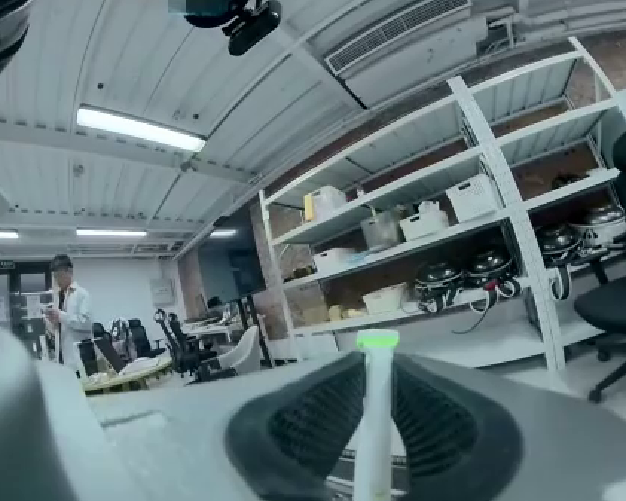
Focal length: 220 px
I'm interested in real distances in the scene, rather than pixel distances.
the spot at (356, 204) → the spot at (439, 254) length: 3 ft
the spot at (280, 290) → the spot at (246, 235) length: 2 ft
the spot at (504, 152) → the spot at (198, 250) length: 10 ft
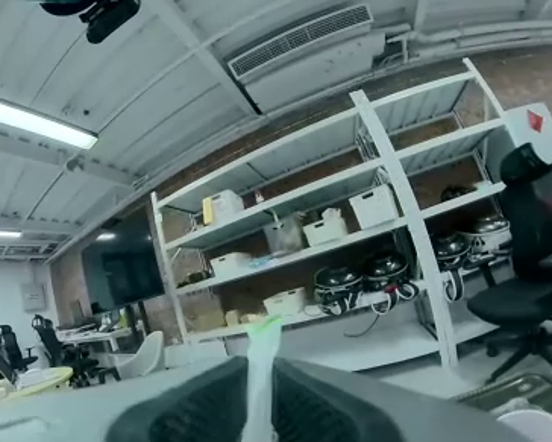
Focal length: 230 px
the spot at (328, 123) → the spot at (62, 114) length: 8 ft
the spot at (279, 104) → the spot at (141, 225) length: 6 ft
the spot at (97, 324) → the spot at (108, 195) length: 7 ft
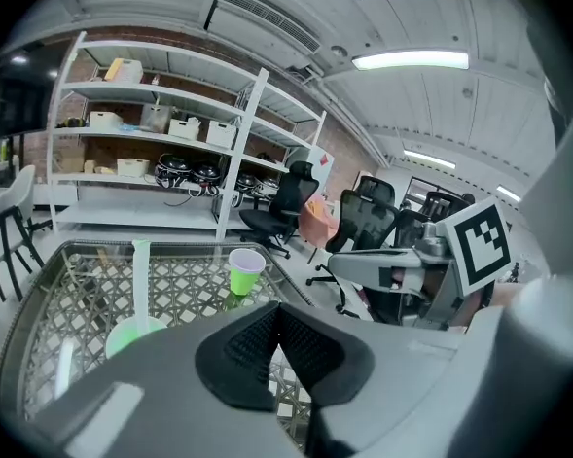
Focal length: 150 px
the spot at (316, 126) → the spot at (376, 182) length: 7 ft
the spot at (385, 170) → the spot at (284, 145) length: 13 ft
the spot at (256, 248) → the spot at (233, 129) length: 4 ft
